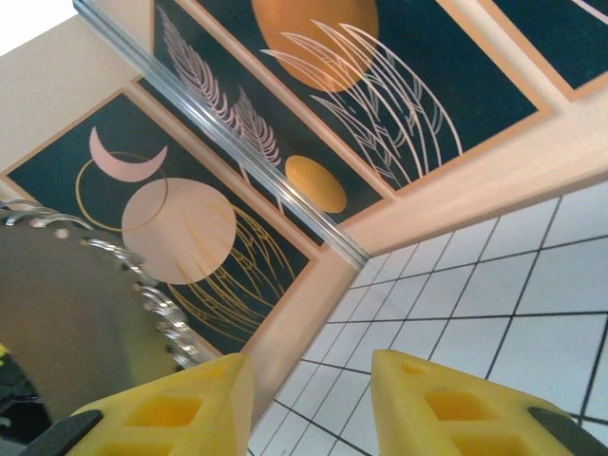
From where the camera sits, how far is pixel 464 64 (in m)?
0.47

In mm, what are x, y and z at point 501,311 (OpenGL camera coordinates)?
(231, -93, -436)

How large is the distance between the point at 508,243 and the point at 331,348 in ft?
1.28

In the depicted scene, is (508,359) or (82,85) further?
(82,85)

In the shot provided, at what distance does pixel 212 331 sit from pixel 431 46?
0.69 metres

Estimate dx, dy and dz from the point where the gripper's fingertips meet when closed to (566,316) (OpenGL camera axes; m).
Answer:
(0.251, -0.047, -0.265)

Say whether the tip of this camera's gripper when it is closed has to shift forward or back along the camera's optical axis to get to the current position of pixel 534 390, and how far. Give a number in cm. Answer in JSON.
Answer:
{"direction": "forward", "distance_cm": 23.8}

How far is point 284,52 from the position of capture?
642 mm

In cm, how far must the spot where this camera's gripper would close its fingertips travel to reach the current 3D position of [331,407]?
54.9

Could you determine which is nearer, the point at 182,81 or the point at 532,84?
the point at 532,84

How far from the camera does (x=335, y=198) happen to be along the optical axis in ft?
2.90

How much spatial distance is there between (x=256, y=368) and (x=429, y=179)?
1.808 feet

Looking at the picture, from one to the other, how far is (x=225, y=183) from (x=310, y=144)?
9.99 inches

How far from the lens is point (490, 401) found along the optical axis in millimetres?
65

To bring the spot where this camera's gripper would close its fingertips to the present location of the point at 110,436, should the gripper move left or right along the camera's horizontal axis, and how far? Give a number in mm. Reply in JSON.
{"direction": "left", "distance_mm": 32}

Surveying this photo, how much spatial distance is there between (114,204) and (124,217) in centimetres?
3.5

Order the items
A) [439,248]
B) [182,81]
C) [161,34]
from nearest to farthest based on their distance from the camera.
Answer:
[439,248], [161,34], [182,81]

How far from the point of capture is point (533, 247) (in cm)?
47.0

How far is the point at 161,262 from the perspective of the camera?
83.0 cm

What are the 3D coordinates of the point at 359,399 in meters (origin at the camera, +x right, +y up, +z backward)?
(0.080, -0.241, -0.538)

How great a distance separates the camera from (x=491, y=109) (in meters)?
0.50

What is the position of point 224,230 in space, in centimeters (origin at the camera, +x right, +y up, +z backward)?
(-18.9, 0.4, -89.9)

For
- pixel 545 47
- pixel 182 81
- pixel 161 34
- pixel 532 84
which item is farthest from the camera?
pixel 182 81

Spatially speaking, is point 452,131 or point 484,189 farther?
point 484,189

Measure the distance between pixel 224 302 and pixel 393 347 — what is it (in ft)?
1.41

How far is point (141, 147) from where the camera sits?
871 millimetres

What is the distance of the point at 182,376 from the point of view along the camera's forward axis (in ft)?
0.25
